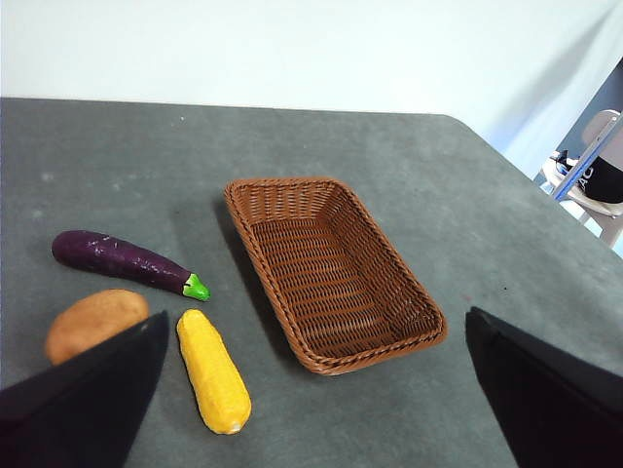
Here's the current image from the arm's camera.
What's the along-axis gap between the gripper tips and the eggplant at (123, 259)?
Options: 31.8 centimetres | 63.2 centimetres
31.8 centimetres
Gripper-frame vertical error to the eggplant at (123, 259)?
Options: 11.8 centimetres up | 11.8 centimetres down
11.8 centimetres down
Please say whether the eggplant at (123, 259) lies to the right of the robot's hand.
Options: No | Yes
No
